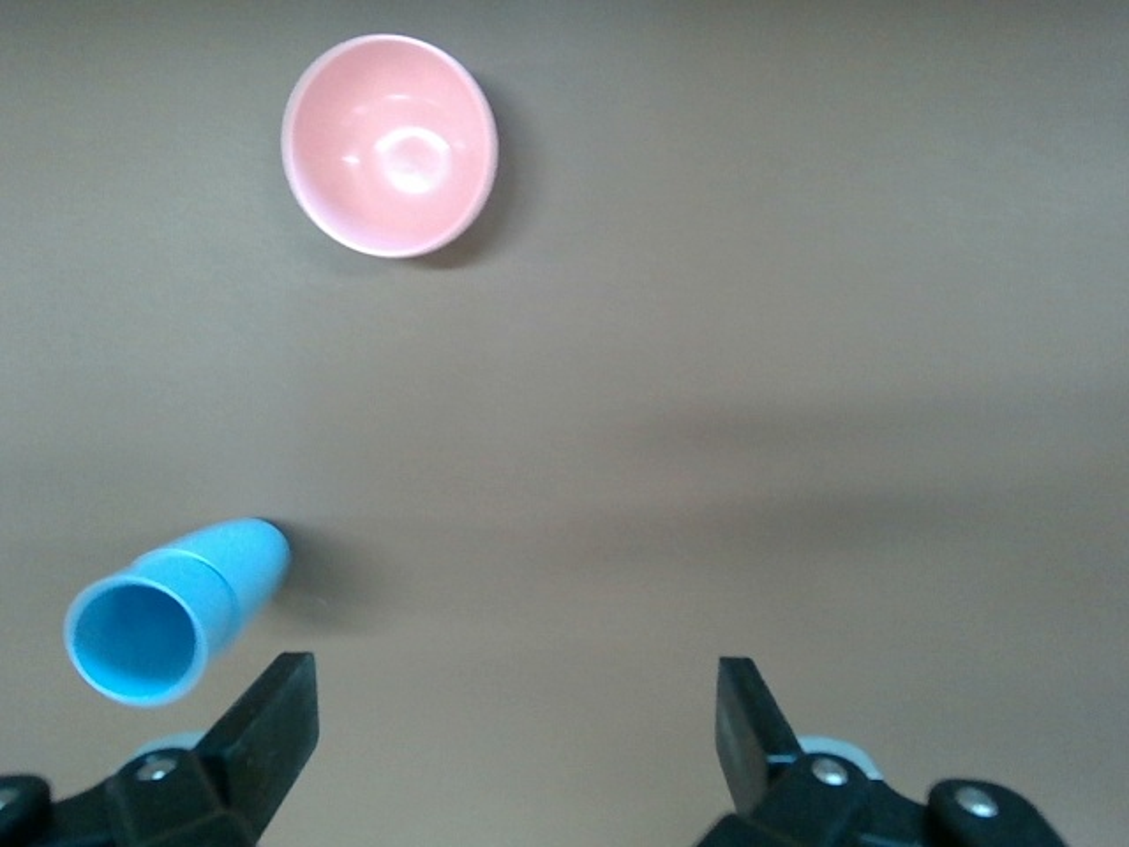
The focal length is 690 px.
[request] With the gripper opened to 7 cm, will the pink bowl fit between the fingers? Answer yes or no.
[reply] No.
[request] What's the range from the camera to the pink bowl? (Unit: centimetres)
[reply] 46.8
